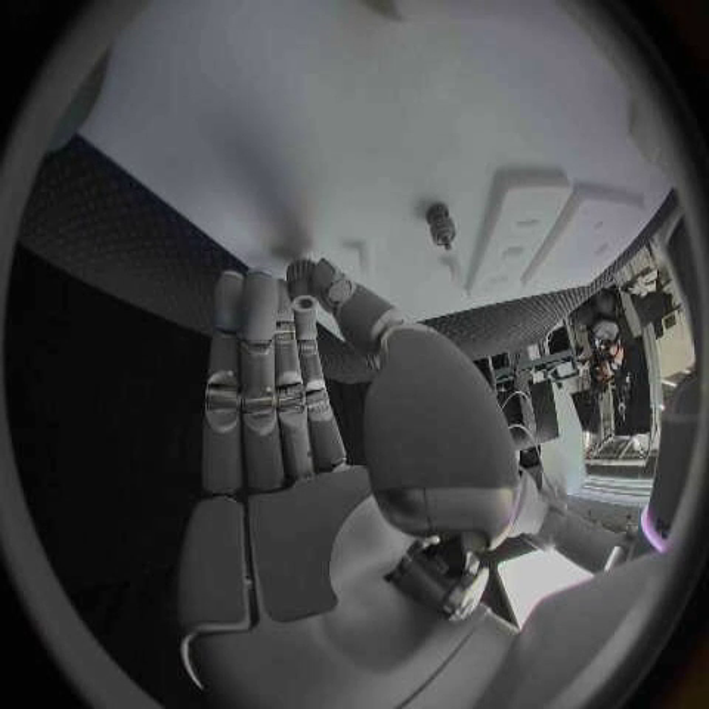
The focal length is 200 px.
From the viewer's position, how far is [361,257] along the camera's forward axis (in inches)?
5.26

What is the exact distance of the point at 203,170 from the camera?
6.2cm

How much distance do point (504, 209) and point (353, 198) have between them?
3.44 inches

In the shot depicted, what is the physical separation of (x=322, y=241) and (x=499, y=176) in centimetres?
10.8

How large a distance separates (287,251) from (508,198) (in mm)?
137

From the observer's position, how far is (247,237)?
0.343ft

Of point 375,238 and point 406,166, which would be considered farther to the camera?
point 375,238

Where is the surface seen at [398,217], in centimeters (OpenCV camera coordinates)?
(2.8, -6.3, 10.3)

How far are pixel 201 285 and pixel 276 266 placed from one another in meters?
0.073

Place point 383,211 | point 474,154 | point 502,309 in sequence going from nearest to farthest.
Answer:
point 474,154 < point 383,211 < point 502,309

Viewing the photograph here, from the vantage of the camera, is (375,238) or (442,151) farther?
(375,238)

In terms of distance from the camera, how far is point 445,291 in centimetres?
18.2

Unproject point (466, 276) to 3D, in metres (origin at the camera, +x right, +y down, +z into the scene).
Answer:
(0.106, -0.056, 0.158)

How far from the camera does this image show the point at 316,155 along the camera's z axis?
0.069m

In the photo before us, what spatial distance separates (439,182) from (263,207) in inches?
3.59

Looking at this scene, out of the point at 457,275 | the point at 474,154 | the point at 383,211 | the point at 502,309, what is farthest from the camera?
the point at 502,309

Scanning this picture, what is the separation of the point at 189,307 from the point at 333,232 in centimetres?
16.1

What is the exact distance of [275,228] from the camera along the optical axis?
0.337ft

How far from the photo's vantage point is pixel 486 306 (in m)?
0.222

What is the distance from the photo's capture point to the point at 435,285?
0.172 meters

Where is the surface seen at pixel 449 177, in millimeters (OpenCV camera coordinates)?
(51, -71, 78)

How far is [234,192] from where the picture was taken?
7.7cm

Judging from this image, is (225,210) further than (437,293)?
No
